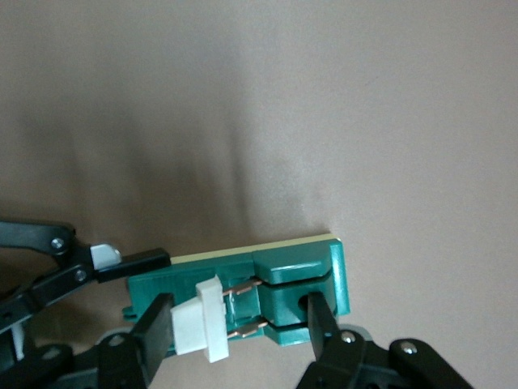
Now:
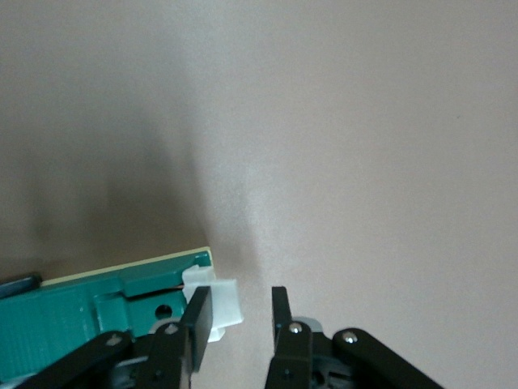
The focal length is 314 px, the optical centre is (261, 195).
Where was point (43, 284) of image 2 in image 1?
[173, 262]
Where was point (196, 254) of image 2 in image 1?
[328, 243]
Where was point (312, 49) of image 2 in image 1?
[461, 14]
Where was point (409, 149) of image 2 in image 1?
out of view
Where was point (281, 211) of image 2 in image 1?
[410, 199]
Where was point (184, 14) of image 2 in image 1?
out of view
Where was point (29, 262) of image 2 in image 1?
[155, 238]
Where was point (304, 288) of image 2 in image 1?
[428, 284]
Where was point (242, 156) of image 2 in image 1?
[373, 137]
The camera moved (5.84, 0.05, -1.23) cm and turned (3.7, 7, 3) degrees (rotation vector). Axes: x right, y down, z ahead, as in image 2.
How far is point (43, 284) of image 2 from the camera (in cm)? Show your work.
Match in image 1: (173, 262)
Lens distortion: small
Corrected for the turn = (173, 262) rotated by (-3.7, -7, -3) degrees = (132, 293)
Disparity in x = 132 − 43 = 89 px
Pixels from centre = 132 − 261 = -129 px
Depth = (focal length × move right − pixels from centre × move ahead) ÷ disparity = (314 × 5.84 − (-129) × (-1.23)) ÷ 89 = (1833.76 − 158.67) ÷ 89 = 1675.09 ÷ 89 = 18.8 cm
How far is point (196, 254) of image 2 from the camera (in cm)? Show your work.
Match in image 1: (328, 243)
Lens distortion: small
Corrected for the turn = (328, 243) rotated by (-3.7, -7, -3) degrees = (292, 260)
Disparity in x = 292 − 196 = 96 px
Pixels from centre = 292 − 261 = 31 px
Depth = (focal length × move right − pixels from centre × move ahead) ÷ disparity = (314 × 5.84 − 31 × (-1.23)) ÷ 96 = (1833.76 − (-38.13)) ÷ 96 = 1871.89 ÷ 96 = 19.5 cm
